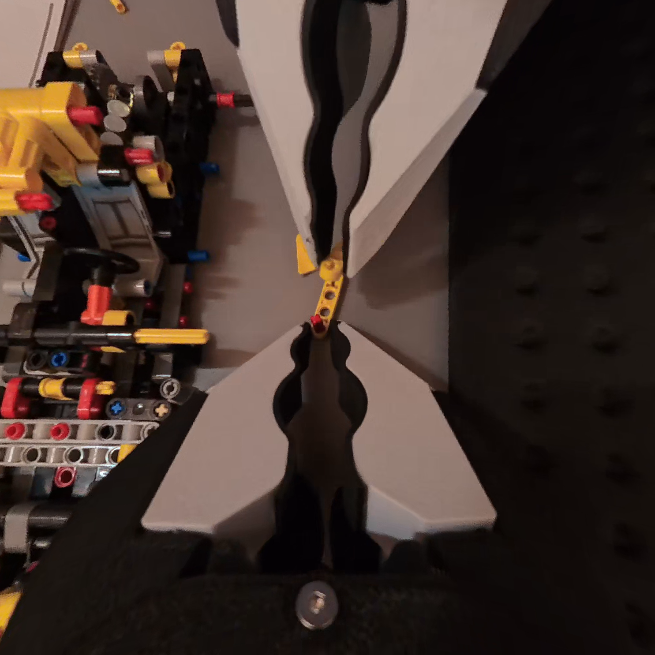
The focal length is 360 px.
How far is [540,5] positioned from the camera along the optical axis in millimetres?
74

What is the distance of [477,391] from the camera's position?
13.0 centimetres

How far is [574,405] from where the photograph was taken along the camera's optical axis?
0.119 meters

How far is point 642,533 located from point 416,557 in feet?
0.321

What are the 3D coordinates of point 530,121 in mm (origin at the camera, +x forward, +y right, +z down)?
(161, 87, -86)

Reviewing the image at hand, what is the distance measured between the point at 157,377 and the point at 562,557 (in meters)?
0.140

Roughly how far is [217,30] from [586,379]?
0.852 ft

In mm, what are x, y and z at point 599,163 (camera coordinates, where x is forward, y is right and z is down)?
(148, 108, -63)

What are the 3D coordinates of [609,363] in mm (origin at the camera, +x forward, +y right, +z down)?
(122, 97, 14)

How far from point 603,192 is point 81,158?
194 millimetres

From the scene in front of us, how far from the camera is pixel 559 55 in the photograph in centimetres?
17.0

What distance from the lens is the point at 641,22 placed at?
16.9 cm

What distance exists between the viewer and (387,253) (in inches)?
6.59

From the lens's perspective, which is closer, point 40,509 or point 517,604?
point 517,604

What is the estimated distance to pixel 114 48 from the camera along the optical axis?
0.718 ft

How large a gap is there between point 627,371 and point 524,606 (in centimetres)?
10.5

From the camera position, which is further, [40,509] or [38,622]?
[40,509]

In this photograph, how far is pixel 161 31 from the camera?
0.221m

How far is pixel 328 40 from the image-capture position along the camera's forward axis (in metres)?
0.100
